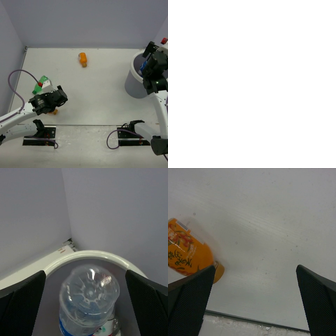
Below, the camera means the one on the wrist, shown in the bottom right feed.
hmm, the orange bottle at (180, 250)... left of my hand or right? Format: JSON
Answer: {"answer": "left"}
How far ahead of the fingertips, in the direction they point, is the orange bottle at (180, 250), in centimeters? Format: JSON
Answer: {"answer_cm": 4.9}
